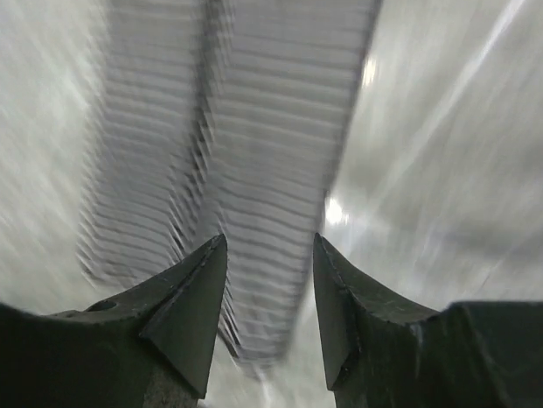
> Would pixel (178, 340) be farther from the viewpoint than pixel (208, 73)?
no
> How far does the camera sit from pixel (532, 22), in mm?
about 164 millimetres
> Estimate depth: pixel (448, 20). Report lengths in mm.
about 178 millimetres
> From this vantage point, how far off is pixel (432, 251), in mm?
about 206 millimetres
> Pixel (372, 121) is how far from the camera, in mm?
about 205 millimetres
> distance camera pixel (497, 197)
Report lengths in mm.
about 186 millimetres
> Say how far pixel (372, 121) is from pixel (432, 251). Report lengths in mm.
about 87 millimetres
